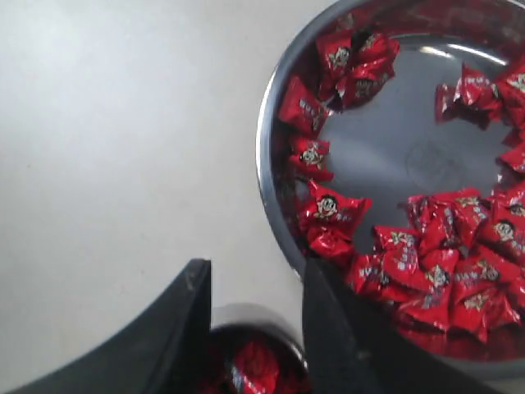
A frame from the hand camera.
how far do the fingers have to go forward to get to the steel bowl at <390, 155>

The steel bowl at <390, 155> is 6.1 inches ahead.

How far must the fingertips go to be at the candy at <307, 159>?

About 5.2 inches.

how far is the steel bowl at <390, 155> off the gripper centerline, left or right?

Close to 3.5 inches to the right.

